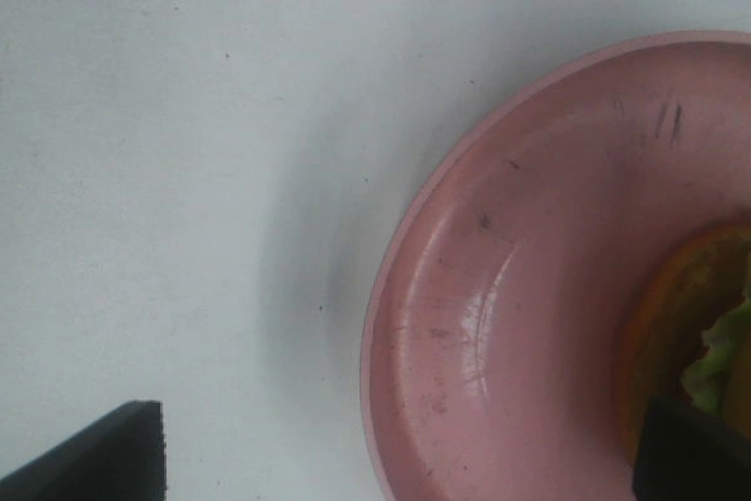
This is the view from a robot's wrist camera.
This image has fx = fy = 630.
Tell me whether the jaws would still fall short of the burger at (722, 343) once pushed 130 millimeters along their axis. Reply YES or NO.
Answer:
NO
right shift needed to reach the burger at (722, 343)? Reply YES or NO.
Answer:
YES
By how much, and which way, is the pink plate at (665, 136) off to the side of the gripper (millimeters)?
Answer:
Right by 86 millimeters
